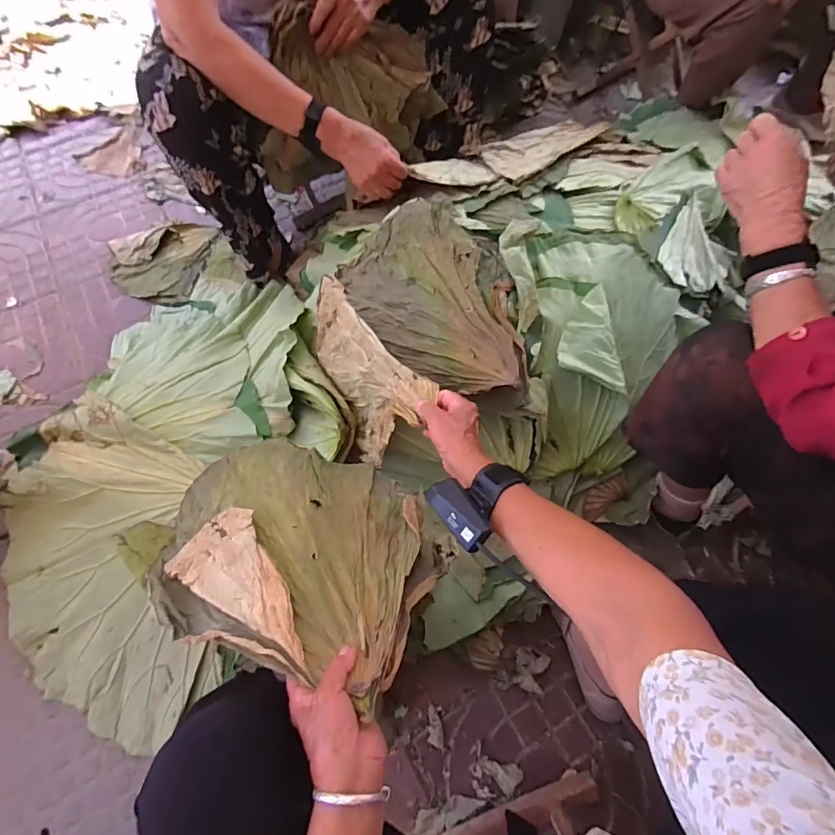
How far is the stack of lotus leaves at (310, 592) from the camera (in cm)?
53.6
